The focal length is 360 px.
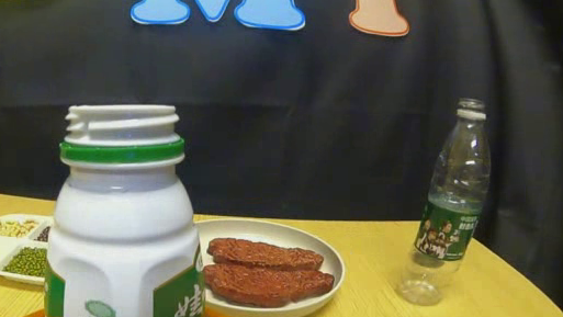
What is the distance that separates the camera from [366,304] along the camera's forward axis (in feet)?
1.05

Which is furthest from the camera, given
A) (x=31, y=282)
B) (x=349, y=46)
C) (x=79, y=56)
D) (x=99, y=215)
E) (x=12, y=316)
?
(x=349, y=46)

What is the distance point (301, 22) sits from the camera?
0.71m

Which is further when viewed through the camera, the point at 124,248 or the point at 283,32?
the point at 283,32

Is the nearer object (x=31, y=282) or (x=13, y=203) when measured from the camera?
(x=31, y=282)

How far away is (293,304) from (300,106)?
0.53 meters

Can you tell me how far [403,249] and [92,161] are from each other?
444mm

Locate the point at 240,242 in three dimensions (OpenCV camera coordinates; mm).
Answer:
(-38, 99, 362)

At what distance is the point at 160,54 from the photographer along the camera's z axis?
2.162ft

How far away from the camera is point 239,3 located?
2.226 ft

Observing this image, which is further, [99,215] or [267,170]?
[267,170]

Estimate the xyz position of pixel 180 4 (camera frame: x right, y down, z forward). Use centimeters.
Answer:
(-17.5, -35.9, 65.0)

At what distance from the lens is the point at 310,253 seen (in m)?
0.36

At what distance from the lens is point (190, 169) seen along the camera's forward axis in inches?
27.99

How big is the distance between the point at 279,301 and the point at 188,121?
1.661ft

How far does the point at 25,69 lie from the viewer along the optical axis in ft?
1.97

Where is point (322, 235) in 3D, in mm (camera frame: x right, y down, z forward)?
(60, 115, 482)

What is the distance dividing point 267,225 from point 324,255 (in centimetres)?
8.0

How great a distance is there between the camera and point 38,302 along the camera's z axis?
23.9 cm

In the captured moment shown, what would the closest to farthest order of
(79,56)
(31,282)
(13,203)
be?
(31,282) → (13,203) → (79,56)

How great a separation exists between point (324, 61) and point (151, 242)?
27.77 inches

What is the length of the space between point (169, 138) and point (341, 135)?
0.69 m

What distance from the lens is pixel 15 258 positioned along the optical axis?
282 mm
